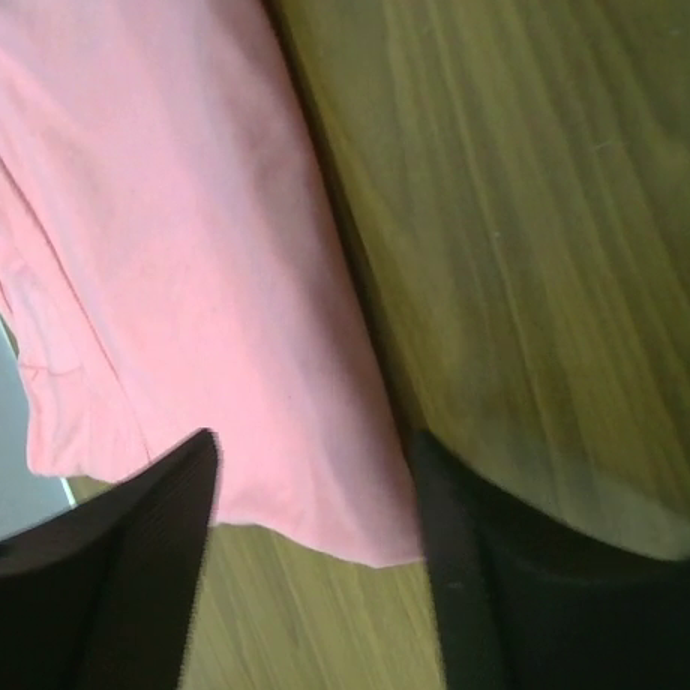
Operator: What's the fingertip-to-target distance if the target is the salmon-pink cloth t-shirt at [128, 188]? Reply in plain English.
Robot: The salmon-pink cloth t-shirt at [128, 188] sits 13.9 cm from the gripper's fingertips.
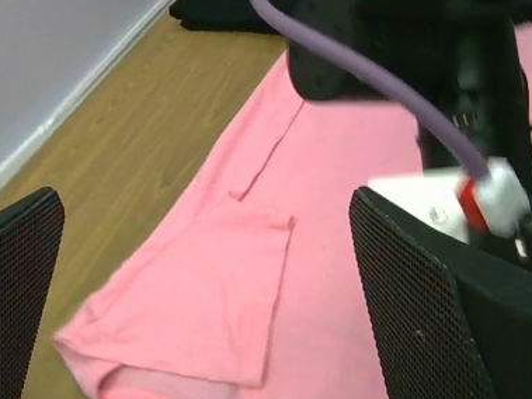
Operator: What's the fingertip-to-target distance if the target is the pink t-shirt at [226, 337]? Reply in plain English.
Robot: The pink t-shirt at [226, 337] sits 37.5 cm from the gripper's fingertips.
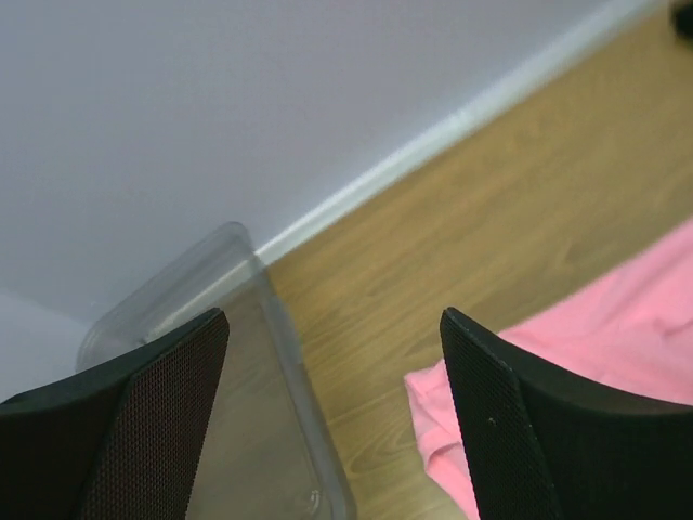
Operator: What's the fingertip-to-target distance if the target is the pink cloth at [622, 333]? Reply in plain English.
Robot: The pink cloth at [622, 333] sits 36.3 cm from the gripper's fingertips.
